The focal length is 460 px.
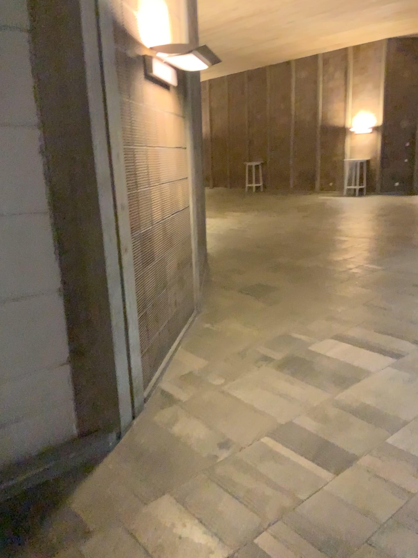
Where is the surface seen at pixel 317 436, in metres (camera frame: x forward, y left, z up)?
(2.50, -0.59, -0.88)

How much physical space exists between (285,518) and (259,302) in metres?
2.92

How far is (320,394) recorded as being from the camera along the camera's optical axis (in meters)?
2.94

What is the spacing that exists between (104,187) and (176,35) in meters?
2.05

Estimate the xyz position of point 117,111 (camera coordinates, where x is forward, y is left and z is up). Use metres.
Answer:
(2.41, 0.47, 0.84)

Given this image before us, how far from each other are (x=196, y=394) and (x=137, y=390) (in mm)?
407

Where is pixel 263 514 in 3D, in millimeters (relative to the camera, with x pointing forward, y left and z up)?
(1965, -235, -1024)

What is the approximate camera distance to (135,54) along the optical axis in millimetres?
2730

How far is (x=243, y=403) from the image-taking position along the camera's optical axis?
287 centimetres

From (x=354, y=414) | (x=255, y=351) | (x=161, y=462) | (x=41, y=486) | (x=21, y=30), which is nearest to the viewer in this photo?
(x=21, y=30)

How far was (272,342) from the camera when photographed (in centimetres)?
380

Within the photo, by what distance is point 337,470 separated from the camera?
2225 mm

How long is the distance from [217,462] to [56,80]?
6.50 feet

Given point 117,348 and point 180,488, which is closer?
point 180,488

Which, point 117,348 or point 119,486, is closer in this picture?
point 119,486

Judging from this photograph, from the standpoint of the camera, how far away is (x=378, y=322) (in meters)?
4.15

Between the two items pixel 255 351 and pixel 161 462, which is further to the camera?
pixel 255 351

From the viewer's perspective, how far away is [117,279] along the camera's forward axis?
2473 mm

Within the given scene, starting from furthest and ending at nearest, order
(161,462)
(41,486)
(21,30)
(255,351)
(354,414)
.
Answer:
(255,351), (354,414), (161,462), (41,486), (21,30)

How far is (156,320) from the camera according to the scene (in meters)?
3.24

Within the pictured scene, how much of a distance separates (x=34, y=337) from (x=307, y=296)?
3220 mm

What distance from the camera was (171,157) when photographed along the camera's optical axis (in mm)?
3623

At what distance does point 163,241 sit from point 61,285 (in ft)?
3.78
